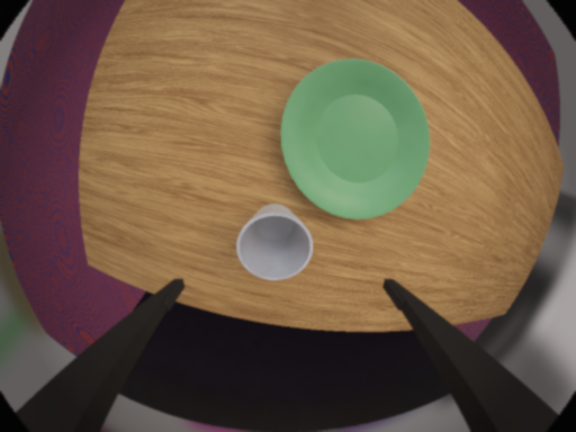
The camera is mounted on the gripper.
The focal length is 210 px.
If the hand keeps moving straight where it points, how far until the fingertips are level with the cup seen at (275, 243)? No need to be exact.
about 19 cm

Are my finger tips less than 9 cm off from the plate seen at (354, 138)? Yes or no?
no

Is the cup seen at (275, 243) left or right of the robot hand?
left

